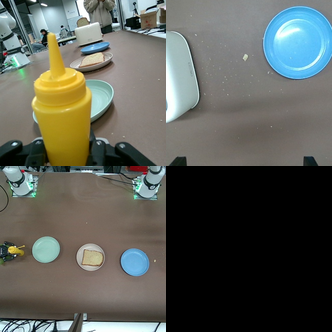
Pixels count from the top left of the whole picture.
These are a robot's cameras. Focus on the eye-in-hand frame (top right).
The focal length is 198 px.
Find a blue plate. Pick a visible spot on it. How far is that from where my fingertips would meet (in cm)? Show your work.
Where the fingertips would meet: at (245, 160), depth: about 16.4 cm
Blue plate: at (298, 42), depth: about 56.5 cm
Ahead = object depth - fingertip depth = 56.5 - 16.4 = 40.1 cm
Right of the fingertips: about 12.6 cm
Down from the fingertips: about -18.7 cm
Distance = sqrt(ahead^2 + right^2 + down^2) = sqrt(40.1^2 + 12.6^2 + (-18.7)^2) = 46.0 cm
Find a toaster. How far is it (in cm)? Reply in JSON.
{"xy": [177, 65], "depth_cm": 47.2}
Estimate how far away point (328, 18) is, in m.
0.561
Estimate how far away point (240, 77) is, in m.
0.592
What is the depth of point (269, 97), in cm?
60.1
